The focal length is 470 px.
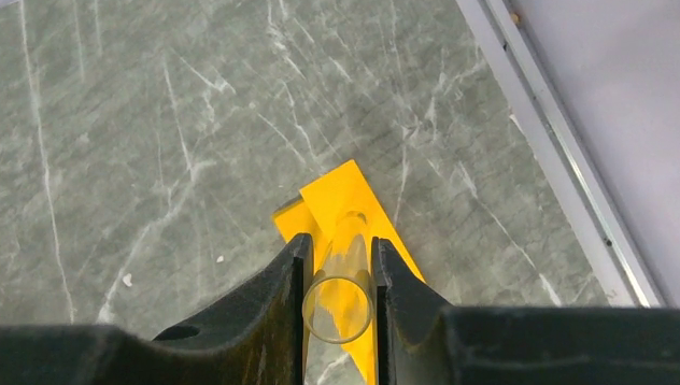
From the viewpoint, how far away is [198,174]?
0.383m

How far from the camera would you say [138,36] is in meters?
0.392

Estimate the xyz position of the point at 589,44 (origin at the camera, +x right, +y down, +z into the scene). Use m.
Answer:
(0.186, -0.110, 0.337)

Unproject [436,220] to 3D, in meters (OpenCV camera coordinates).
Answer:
(0.077, 0.023, 0.370)

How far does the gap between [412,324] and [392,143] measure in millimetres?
305

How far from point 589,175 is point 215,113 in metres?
0.313

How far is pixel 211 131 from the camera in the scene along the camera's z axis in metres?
0.384

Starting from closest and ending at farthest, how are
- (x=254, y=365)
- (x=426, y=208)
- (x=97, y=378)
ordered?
(x=97, y=378), (x=254, y=365), (x=426, y=208)

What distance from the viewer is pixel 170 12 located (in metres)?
0.391

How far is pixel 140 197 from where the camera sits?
0.384 meters

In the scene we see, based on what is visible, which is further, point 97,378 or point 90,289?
point 90,289

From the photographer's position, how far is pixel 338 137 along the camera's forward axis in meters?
0.378

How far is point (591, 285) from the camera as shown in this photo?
361 millimetres

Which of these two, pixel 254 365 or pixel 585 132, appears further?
pixel 585 132

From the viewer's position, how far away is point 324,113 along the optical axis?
38.0 centimetres

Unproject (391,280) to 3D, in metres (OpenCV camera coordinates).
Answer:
(0.012, 0.020, 0.104)

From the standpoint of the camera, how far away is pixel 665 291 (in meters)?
0.377

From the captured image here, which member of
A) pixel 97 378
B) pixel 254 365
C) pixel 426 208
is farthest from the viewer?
pixel 426 208

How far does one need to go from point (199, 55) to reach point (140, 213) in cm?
13.7

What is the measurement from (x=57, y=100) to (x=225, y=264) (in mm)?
194

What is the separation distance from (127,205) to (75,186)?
1.80 inches

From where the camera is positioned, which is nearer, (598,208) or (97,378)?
(97,378)

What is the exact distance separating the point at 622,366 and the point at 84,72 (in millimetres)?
442
